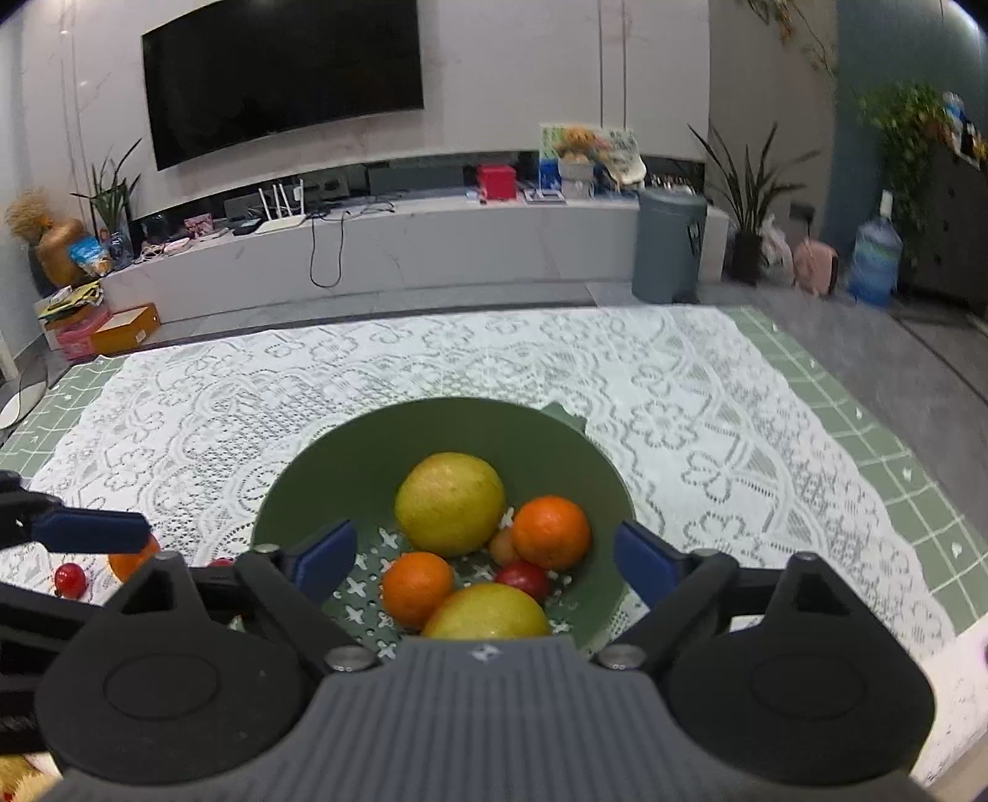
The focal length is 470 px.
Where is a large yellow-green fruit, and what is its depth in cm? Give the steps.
Location: (449, 503)
Edge pixels: (398, 489), (501, 519)
Apparent size = √((501 − 398)² + (519 − 489)²) = 107 px
Physical size ≈ 6.5 cm
Depth = focal length × physical size / apparent size = 470 × 6.5 / 107 = 28.6 cm
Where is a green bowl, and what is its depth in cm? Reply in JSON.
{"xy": [291, 494], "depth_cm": 25.1}
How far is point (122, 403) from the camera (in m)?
0.475
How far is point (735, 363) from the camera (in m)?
0.481
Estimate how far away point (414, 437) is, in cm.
30.3
